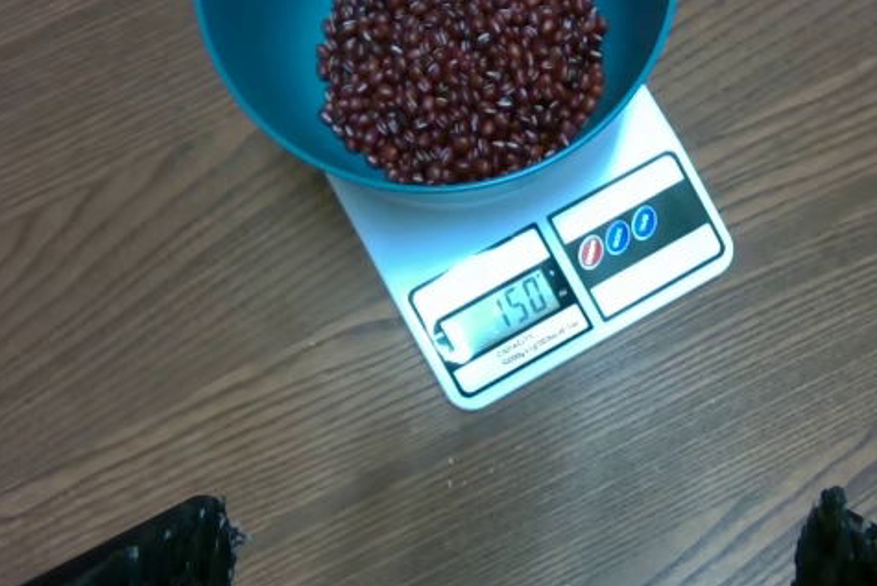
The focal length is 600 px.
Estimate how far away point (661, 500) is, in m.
0.284
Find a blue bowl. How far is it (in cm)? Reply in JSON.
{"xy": [257, 19], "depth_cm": 22.9}
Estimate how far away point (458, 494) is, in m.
0.284
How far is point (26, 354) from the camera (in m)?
0.289
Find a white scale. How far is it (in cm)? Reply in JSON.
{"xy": [525, 268], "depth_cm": 27.6}
